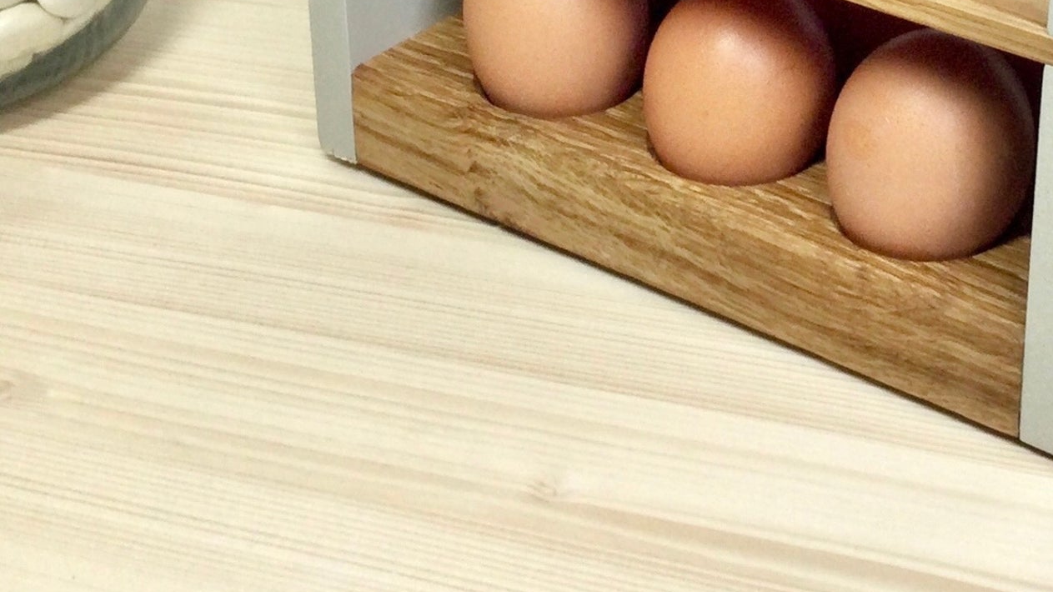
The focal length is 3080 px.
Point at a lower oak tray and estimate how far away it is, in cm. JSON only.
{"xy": [698, 232], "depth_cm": 66.9}
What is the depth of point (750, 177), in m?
0.674
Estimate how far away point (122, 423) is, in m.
0.637
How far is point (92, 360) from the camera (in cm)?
65.7
